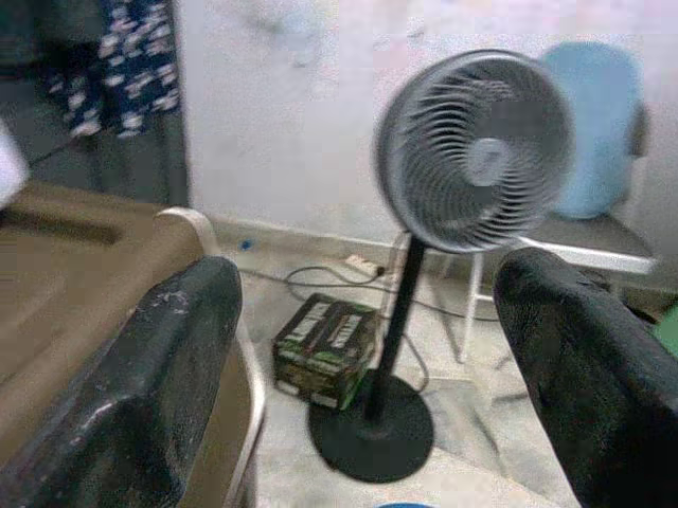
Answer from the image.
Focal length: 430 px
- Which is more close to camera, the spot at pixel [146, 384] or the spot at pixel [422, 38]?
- the spot at pixel [146, 384]
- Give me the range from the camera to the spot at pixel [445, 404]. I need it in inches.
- 41.1 inches
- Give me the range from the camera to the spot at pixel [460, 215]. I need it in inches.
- 22.8 inches
